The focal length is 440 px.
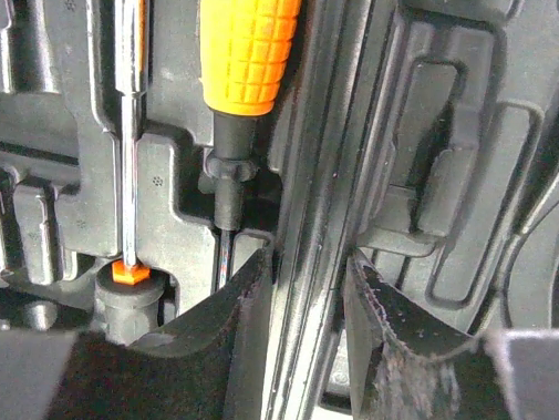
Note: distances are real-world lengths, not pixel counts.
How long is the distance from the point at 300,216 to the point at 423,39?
0.064 meters

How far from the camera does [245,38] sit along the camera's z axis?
11.3 cm

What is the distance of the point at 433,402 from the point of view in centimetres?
4.7

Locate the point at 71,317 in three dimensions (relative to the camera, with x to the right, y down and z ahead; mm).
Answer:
(-90, 47, 194)

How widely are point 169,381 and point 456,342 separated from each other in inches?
1.86

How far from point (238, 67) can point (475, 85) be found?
0.067 metres

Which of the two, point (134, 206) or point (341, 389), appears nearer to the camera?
point (134, 206)

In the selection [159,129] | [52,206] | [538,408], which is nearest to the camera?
[538,408]

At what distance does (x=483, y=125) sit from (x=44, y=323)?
0.626 ft

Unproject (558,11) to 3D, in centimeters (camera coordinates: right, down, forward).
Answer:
(7.4, -5.3, 10.9)

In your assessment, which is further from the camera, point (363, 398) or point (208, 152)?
point (208, 152)

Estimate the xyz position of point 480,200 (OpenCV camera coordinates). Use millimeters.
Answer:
(64, -3, 133)

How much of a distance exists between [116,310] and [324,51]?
0.401 ft

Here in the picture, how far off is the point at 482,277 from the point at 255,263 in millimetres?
80

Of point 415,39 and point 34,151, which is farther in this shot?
point 34,151

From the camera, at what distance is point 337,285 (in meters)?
0.148

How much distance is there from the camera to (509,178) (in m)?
0.129

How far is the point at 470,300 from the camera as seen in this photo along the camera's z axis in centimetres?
14.9

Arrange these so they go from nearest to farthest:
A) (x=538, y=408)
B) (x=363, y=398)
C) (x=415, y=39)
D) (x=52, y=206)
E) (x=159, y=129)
(x=538, y=408) → (x=363, y=398) → (x=415, y=39) → (x=159, y=129) → (x=52, y=206)

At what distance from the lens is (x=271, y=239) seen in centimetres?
15.1

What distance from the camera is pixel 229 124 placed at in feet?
0.424

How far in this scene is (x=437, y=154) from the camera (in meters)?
0.128

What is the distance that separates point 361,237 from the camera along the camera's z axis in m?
0.141
